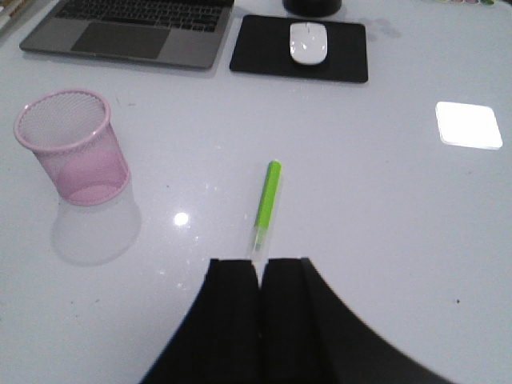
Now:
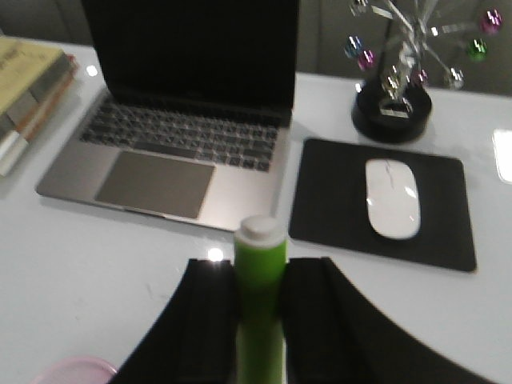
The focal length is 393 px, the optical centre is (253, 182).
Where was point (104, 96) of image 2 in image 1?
out of view
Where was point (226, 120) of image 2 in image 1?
[179, 3]
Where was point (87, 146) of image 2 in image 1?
[62, 20]
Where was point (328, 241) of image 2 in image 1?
[260, 71]
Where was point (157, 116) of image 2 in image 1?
[121, 2]
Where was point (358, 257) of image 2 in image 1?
[282, 80]
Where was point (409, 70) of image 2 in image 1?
out of view
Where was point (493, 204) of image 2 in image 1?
[385, 48]
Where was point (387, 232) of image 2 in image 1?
[303, 60]
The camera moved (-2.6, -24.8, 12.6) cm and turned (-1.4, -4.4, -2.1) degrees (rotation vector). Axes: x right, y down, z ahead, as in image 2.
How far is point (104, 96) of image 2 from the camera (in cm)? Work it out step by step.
In image 1: out of view, so can't triangulate
Estimated depth ≈ 61.3 cm
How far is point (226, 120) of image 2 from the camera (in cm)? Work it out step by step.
In image 1: (179, 3)
Lens distortion: small
Without the rotation = (179, 3) rotated by (1.4, 4.4, 2.1) degrees = (216, -9)
Parallax in y = -9 − 120 = -129 px
Pixels from centre = -9 − 182 = -191 px
Depth = (focal length × move down − pixels from centre × move ahead) ÷ parallax = (393 × (-24.8) − (-191) × 12.6) ÷ (-129) = (-9746.4 − (-2406.6)) ÷ (-129) = -7339.8 ÷ (-129) = 56.9 cm
